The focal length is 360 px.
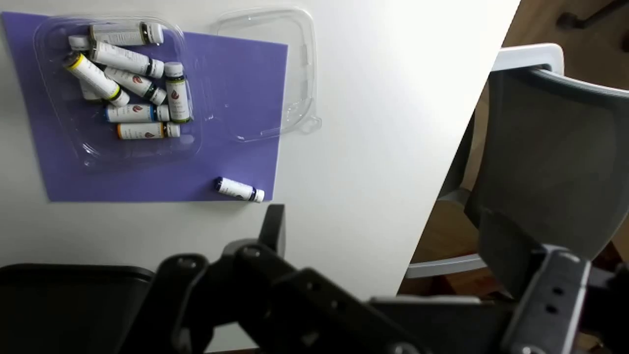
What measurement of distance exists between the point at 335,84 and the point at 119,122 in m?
0.302

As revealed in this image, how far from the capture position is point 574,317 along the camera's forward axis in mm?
83

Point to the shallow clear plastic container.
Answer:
(100, 142)

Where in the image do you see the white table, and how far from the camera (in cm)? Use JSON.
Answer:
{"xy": [354, 162], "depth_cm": 62.4}

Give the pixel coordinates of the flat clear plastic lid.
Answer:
(295, 73)

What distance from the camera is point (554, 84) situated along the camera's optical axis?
725mm

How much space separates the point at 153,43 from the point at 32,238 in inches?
14.48

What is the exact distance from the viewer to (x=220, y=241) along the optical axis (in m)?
0.641

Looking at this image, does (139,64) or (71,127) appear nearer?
(139,64)

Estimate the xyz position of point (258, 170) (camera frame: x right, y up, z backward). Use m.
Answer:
(-0.093, 0.014, -0.583)

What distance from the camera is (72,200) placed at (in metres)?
0.536

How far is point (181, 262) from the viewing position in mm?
106

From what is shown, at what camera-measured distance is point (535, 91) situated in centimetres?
78.2

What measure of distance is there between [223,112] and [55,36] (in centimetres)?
21.1

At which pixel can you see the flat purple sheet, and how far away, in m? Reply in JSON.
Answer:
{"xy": [161, 184], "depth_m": 0.556}

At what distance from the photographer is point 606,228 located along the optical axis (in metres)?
0.736

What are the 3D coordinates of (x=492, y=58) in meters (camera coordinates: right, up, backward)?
(0.285, 0.195, -0.583)

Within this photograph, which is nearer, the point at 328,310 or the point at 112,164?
the point at 328,310

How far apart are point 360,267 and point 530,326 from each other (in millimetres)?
717

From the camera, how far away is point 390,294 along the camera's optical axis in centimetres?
85.4

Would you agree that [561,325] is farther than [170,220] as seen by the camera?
No
